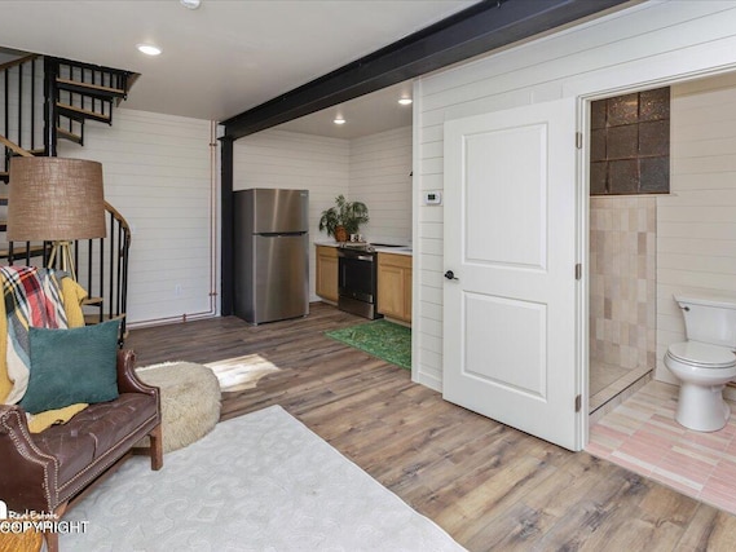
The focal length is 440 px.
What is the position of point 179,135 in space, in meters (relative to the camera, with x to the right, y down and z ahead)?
(-2.33, -1.74, 5.41)

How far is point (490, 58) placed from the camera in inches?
113

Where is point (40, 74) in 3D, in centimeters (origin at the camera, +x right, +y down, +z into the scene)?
(-323, -199, 431)

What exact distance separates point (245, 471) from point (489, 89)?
8.93 ft

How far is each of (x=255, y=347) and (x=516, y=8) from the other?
11.9ft

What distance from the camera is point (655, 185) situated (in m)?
3.47

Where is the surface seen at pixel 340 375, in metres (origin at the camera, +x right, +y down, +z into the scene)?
(-0.23, 0.84, 3.73)

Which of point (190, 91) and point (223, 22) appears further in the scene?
point (190, 91)

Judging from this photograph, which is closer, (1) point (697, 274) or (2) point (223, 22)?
(2) point (223, 22)

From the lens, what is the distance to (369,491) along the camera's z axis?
6.96 feet

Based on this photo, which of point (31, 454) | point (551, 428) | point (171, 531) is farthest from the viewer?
point (551, 428)

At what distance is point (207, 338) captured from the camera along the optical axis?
191 inches

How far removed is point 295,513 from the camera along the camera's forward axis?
1964 millimetres

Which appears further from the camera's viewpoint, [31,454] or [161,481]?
[161,481]

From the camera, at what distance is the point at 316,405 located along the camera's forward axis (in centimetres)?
314

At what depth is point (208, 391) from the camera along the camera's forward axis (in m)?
2.79

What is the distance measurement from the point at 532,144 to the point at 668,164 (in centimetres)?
155

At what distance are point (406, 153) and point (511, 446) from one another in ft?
14.1

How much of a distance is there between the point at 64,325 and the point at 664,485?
3.15m

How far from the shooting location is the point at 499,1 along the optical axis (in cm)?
242

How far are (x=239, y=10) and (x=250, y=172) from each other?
355 centimetres

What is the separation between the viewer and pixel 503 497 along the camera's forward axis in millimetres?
2124

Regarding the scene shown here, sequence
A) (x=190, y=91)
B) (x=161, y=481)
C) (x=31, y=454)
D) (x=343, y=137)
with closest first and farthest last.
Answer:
(x=31, y=454)
(x=161, y=481)
(x=190, y=91)
(x=343, y=137)
